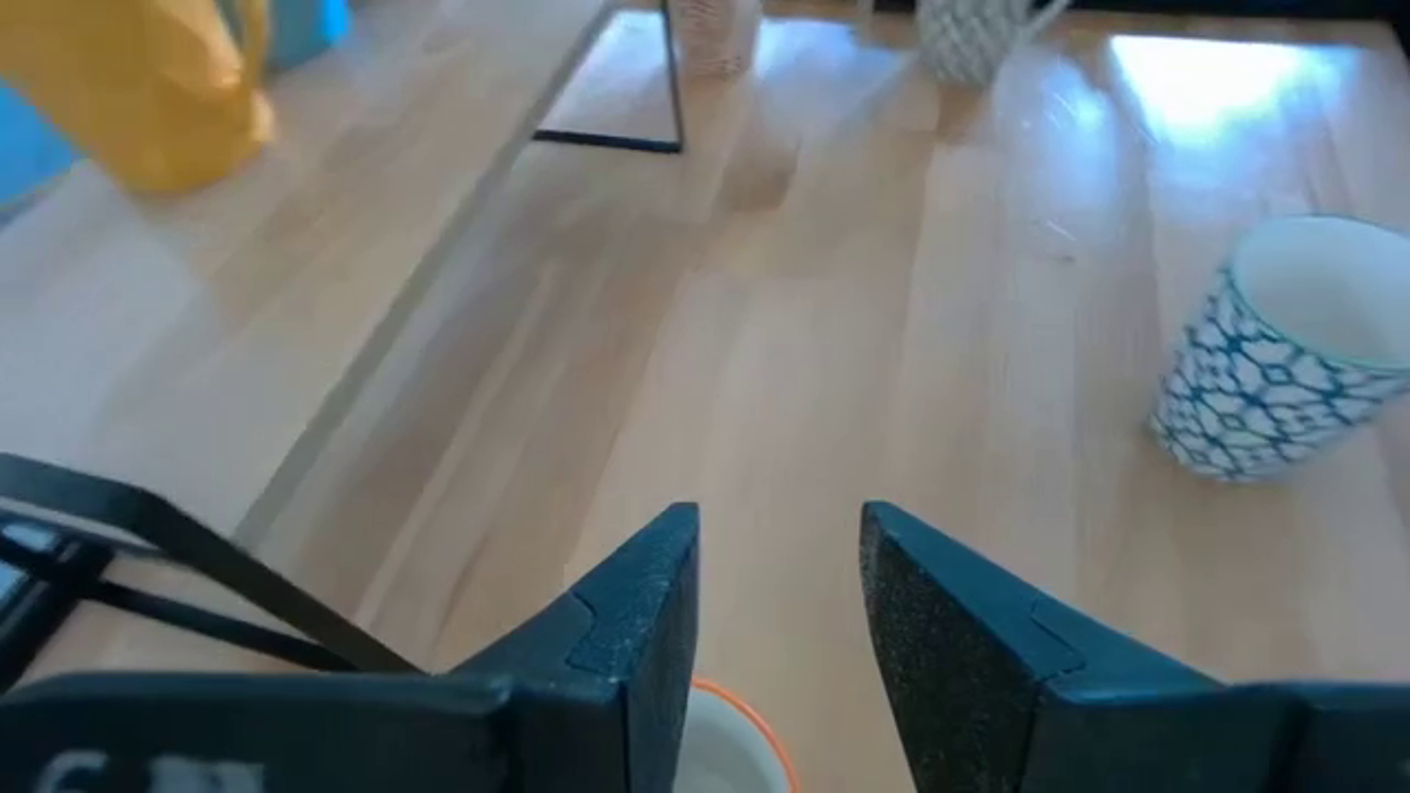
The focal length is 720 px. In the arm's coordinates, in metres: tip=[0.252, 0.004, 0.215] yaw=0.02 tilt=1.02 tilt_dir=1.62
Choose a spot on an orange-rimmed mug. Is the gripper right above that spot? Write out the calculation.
Orange-rimmed mug: pixel (732, 750)
Going straight down, the gripper lands at: (769, 736)
Offset right in the image ≈ -0.011 m
Offset up in the image ≈ 0.000 m
Image right, in the arm's axes = (cos(yaw), sin(yaw)) = (cos(0.02), sin(0.02)) = (1.000, 0.020)
Image up, in the arm's axes = (-sin(yaw), cos(yaw)) = (-0.020, 1.000)
Move = offset right · image right + offset up · image up = -0.011 · (1.000, 0.020) + 0.000 · (-0.020, 1.000) = (-0.011, 0.000) m
Goal = tip + move = (0.252, 0.004) + (-0.011, 0.000) = (0.241, 0.004) m
Distance to move = √((-0.011)² + 0.000²) = 0.011 m
Lined up (within 0.02 m)? 0.011 < 0.02, so yes
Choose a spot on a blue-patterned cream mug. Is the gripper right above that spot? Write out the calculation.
Blue-patterned cream mug: pixel (1289, 371)
Going straight down, the gripper lands at: (769, 736)
Offset right in the image ≈ 0.208 m
Offset up in the image ≈ 0.129 m
Image right, in the arm's axes = (cos(yaw), sin(yaw)) = (cos(0.02), sin(0.02)) = (1.000, 0.020)
Image up, in the arm's axes = (-sin(yaw), cos(yaw)) = (-0.020, 1.000)
Move = offset right · image right + offset up · image up = 0.208 · (1.000, 0.020) + 0.129 · (-0.020, 1.000) = (0.205, 0.133) m
Goal = tip + move = (0.252, 0.004) + (0.205, 0.133) = (0.457, 0.137) m
Distance to move = √(0.205² + 0.133²) = 0.244 m
Lined up (within 0.02 m)? 0.244 ≥ 0.02, so no
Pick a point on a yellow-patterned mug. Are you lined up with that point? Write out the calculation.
Yellow-patterned mug: pixel (128, 67)
Going straight down, the gripper lands at: (769, 736)
Offset right in the image ≈ -0.230 m
Offset up in the image ≈ 0.209 m
Image right, in the arm's axes = (cos(yaw), sin(yaw)) = (cos(0.02), sin(0.02)) = (1.000, 0.020)
Image up, in the arm's axes = (-sin(yaw), cos(yaw)) = (-0.020, 1.000)
Move = offset right · image right + offset up · image up = -0.230 · (1.000, 0.020) + 0.209 · (-0.020, 1.000) = (-0.234, 0.204) m
Goal = tip + move = (0.252, 0.004) + (-0.234, 0.204) = (0.018, 0.208) m
Distance to move = √((-0.234)² + 0.204²) = 0.310 m
Lined up (within 0.02 m)? 0.310 ≥ 0.02, so no
